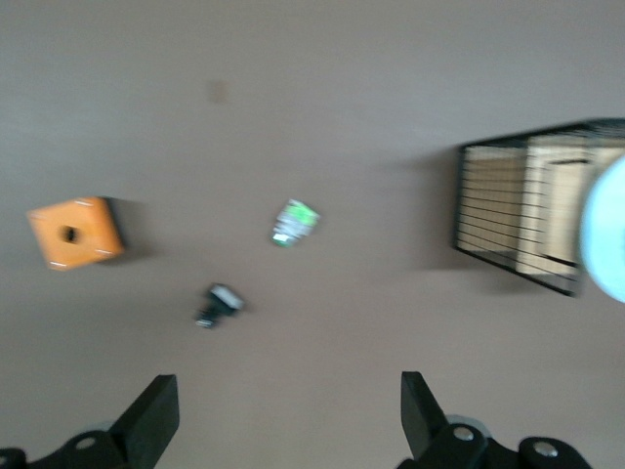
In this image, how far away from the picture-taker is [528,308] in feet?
2.006

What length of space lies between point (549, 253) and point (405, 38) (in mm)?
343

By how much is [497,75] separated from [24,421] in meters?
0.871

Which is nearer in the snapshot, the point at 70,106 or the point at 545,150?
the point at 545,150

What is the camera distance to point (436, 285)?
59.1 cm

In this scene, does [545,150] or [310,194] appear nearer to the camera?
[545,150]

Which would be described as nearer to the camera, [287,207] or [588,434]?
[287,207]

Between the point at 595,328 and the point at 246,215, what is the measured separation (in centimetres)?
60.3

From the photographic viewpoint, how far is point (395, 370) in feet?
1.997

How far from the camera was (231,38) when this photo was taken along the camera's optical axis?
507mm

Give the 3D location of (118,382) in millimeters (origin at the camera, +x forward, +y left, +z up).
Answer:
(571, 299, -219)

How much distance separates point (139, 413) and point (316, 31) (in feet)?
1.720

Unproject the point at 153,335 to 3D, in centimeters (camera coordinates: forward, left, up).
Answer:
(56.4, 24.2, -14.5)

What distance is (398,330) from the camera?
1.962ft

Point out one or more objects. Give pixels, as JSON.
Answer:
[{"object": "basket", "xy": [519, 214]}]

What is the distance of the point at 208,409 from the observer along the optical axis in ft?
1.939

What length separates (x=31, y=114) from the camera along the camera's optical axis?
50.0cm

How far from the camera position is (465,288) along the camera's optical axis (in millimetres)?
596
